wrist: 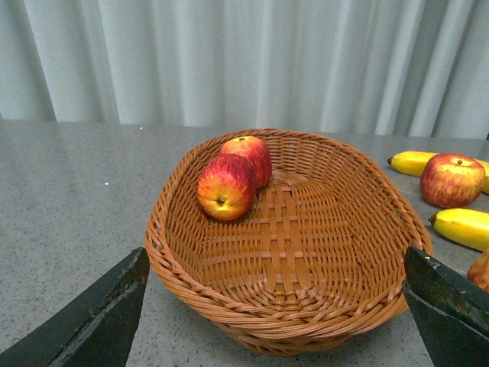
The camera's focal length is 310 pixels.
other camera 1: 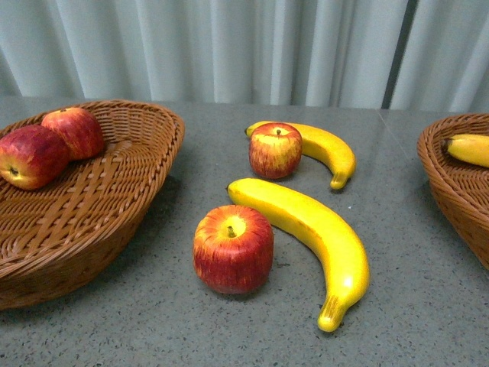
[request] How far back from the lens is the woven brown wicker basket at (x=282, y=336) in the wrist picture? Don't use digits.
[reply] Seven inches
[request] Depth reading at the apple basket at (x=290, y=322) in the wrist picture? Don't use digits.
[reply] Seven inches
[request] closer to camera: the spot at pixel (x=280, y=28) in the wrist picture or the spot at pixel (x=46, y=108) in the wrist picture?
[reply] The spot at pixel (x=280, y=28) in the wrist picture
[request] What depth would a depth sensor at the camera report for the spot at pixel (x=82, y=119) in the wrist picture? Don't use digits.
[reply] Twenty-eight inches
